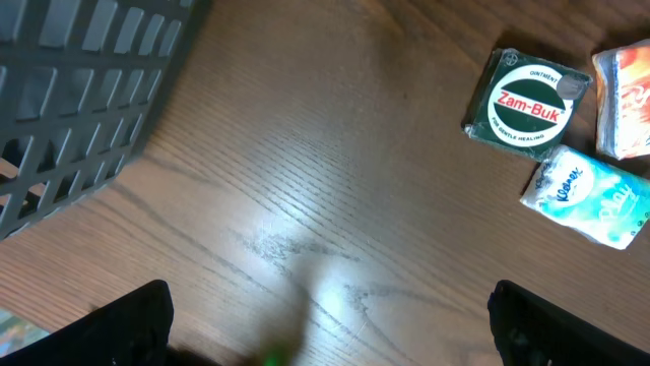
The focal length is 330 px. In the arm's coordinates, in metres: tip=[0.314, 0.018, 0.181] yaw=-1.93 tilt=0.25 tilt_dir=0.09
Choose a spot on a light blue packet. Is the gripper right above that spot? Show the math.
Light blue packet: pixel (587, 194)
Going straight down, the gripper lands at: (350, 171)
Offset right in the picture ≈ 0.170 m
Offset up in the picture ≈ -0.004 m
Picture right, in the arm's axes = (cos(yaw), sin(yaw)) = (cos(-1.93), sin(-1.93)) = (-0.352, -0.936)
Picture up, in the arm's axes = (-sin(yaw), cos(yaw)) = (0.936, -0.352)
Move = offset right × picture right + offset up × picture up = 0.170 × (-0.352, -0.936) + (-0.004) × (0.936, -0.352) = (-0.064, -0.158) m
Goal = tip + move = (0.314, 0.018) + (-0.064, -0.158) = (0.250, -0.140) m
Length of the move = √((-0.064)² + (-0.158)²) = 0.170 m
Lined up (within 0.02 m)? 0.170 ≥ 0.02, so no
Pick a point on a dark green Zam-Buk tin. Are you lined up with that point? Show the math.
Dark green Zam-Buk tin: pixel (531, 90)
Going straight down, the gripper lands at: (350, 171)
Offset right in the picture ≈ 0.125 m
Offset up in the picture ≈ 0.066 m
Picture right, in the arm's axes = (cos(yaw), sin(yaw)) = (cos(-1.93), sin(-1.93)) = (-0.352, -0.936)
Picture up, in the arm's axes = (-sin(yaw), cos(yaw)) = (0.936, -0.352)
Move = offset right × picture right + offset up × picture up = 0.125 × (-0.352, -0.936) + 0.066 × (0.936, -0.352) = (0.018, -0.140) m
Goal = tip + move = (0.314, 0.018) + (0.018, -0.140) = (0.332, -0.122) m
Length of the move = √(0.018² + (-0.140)²) = 0.141 m
Lined up (within 0.02 m)? 0.141 ≥ 0.02, so no
